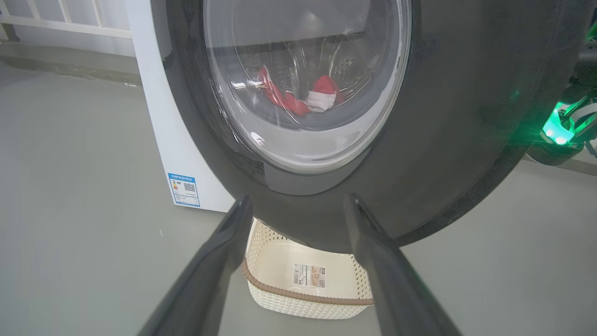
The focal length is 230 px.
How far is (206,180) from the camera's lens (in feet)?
1.869

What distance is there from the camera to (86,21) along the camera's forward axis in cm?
98.2

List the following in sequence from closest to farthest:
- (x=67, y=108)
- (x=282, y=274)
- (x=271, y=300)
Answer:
(x=271, y=300), (x=282, y=274), (x=67, y=108)

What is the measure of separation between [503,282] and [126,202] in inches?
42.97

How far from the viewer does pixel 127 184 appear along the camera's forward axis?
70.1 cm

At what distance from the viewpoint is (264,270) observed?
0.547 metres

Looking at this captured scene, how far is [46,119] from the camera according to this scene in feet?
2.826

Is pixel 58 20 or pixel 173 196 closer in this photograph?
pixel 173 196

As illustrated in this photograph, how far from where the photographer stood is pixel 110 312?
44.0 cm

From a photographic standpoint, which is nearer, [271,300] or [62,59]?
[271,300]

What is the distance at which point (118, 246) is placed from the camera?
0.549 metres

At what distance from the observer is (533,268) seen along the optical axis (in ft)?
2.156

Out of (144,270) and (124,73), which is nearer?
(144,270)

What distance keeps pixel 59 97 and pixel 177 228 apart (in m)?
0.965

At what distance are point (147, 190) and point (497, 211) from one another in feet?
4.057

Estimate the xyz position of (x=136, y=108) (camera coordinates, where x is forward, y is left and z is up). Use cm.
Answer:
(100.9, 72.9, 25.4)

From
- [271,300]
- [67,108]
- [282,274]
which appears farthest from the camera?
[67,108]

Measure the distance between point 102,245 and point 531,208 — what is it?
1.450 metres

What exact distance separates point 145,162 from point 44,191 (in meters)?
0.274

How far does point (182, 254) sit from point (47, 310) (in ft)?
0.868

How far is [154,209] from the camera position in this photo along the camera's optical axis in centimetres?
64.7

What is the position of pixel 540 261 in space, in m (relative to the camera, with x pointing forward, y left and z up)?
(0.679, -0.768, -0.306)

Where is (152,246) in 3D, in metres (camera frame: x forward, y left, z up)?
(0.562, 0.364, -0.204)
